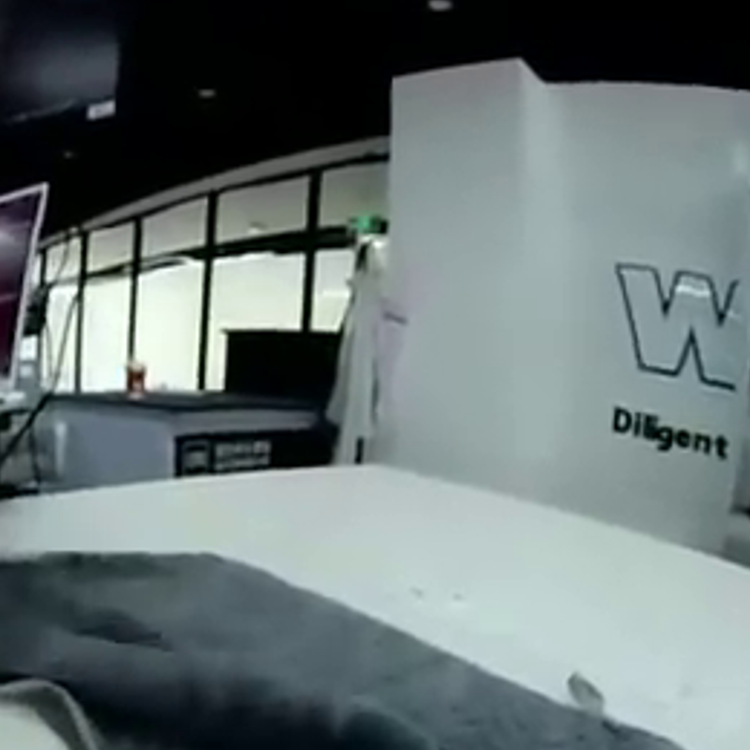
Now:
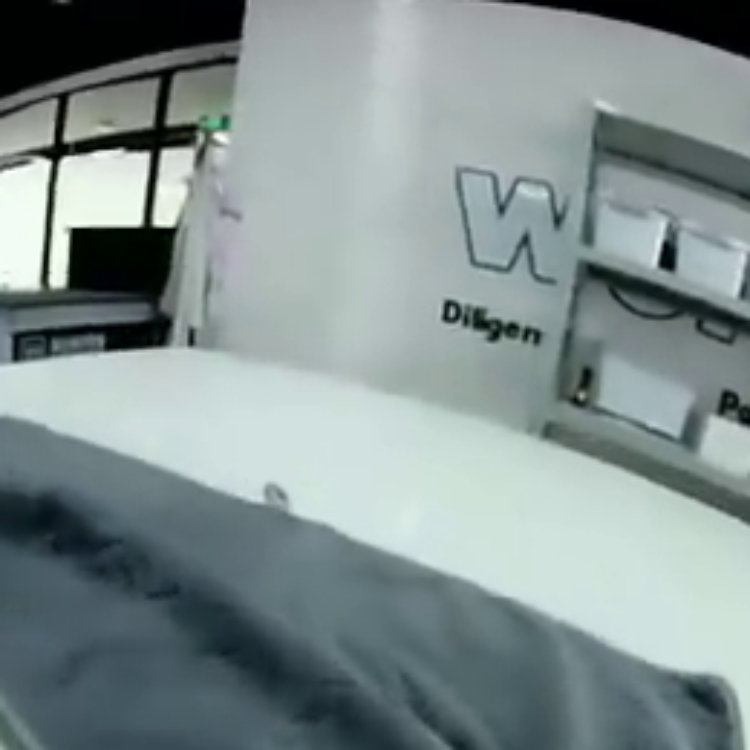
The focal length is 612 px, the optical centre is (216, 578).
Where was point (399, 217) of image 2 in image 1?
[565, 320]
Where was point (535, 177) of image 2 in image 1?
[695, 270]
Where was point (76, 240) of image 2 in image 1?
[233, 344]
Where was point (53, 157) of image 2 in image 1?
[205, 258]
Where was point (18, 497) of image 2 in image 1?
[290, 725]
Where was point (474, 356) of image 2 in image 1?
[647, 467]
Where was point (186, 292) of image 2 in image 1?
[353, 400]
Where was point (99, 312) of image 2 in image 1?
[264, 418]
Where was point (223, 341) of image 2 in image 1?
[393, 453]
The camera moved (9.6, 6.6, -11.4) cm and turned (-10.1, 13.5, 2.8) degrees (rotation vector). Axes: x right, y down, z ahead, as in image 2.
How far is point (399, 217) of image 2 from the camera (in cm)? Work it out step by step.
In image 1: (565, 320)
Lens distortion: too large to triangulate
Depth by eye ≈ 226.6 cm
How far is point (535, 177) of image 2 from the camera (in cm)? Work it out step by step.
In image 1: (695, 270)
Lens distortion: too large to triangulate
Depth by eye ≈ 190.6 cm
